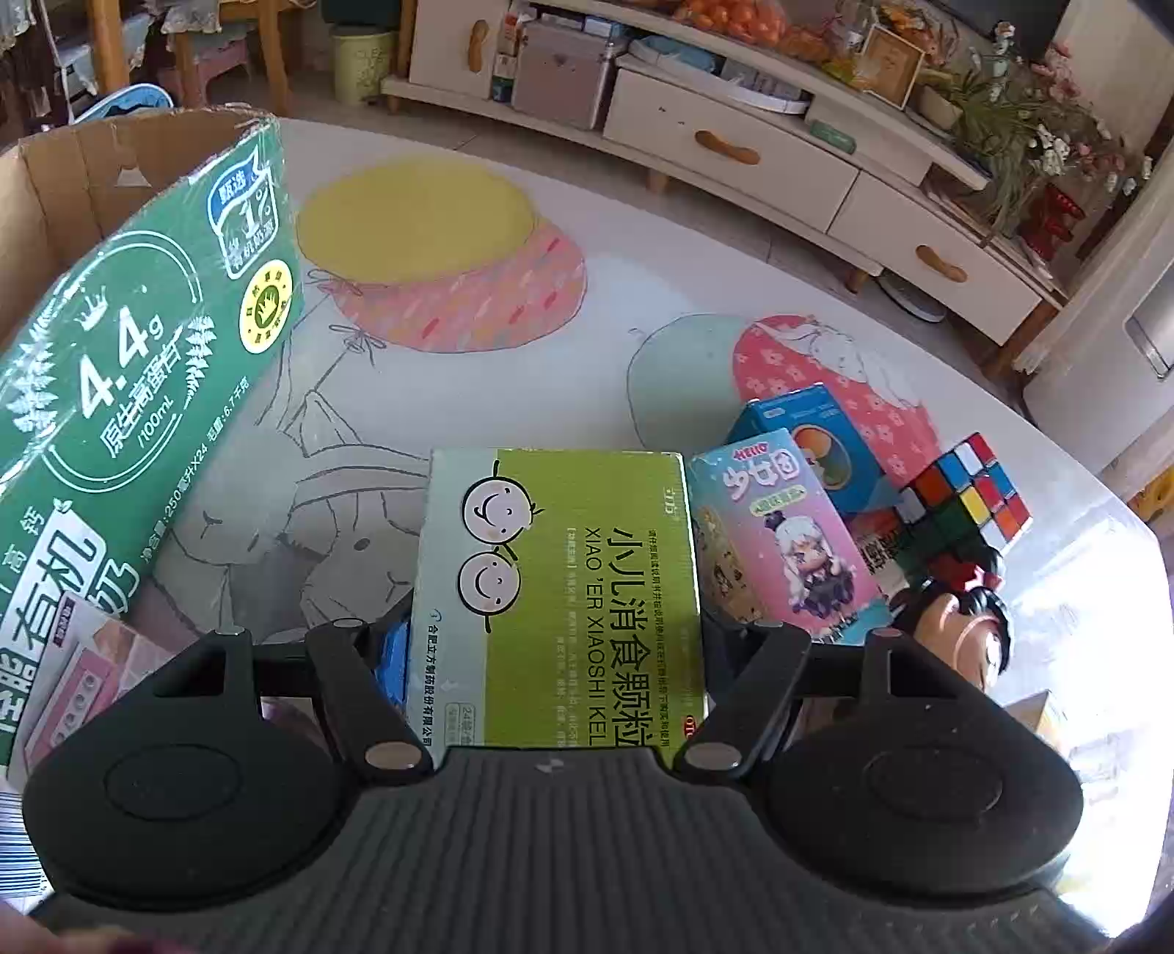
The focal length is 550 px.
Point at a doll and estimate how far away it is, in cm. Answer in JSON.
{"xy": [962, 624], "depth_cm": 13.7}
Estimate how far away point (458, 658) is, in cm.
10.1
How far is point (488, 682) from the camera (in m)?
0.100
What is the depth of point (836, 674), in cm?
8.0
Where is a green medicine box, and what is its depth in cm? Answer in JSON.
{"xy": [566, 595], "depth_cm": 10.9}
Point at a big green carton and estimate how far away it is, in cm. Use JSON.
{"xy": [133, 382], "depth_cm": 11.9}
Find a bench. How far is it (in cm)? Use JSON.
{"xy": [661, 243], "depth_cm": 28.8}
